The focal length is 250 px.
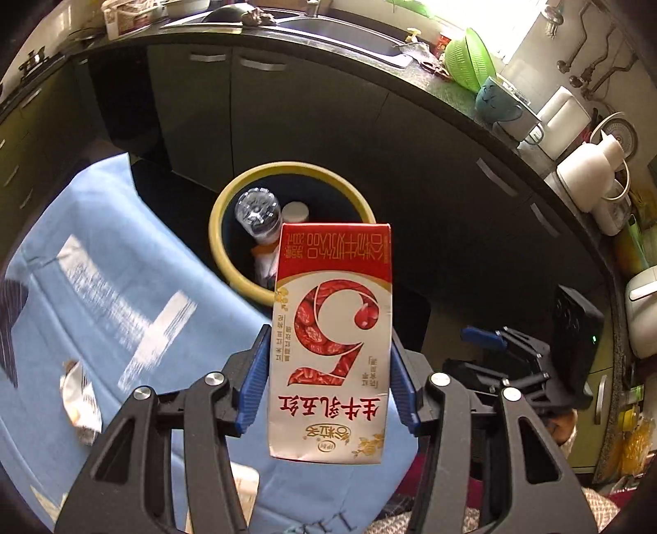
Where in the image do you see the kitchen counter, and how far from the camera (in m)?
(434, 83), 0.423 m

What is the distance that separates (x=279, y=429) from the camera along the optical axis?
0.300 feet

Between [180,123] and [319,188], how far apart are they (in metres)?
0.735

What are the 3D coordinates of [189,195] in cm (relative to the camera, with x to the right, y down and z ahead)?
(-62.8, -33.9, 100.6)

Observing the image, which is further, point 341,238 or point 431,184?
point 431,184

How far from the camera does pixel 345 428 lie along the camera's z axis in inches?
3.58

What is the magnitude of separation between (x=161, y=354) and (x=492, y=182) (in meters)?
0.669

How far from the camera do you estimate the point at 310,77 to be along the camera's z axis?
444 mm

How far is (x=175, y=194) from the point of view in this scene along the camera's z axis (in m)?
0.994

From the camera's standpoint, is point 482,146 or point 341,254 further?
point 482,146

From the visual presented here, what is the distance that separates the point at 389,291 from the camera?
0.106 meters

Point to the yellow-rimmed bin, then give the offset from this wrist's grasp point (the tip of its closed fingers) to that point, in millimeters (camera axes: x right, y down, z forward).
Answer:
(222,214), offset (-141, -110, 188)

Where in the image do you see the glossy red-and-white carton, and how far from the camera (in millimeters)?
(331, 341), 102 millimeters

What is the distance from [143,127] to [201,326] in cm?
115.3

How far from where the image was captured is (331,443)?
0.290 ft

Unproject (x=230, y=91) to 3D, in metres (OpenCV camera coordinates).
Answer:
(-0.266, -0.495, 0.541)

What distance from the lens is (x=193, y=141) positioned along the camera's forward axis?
0.778m

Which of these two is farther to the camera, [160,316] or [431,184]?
[431,184]

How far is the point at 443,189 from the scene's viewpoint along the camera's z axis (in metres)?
0.561
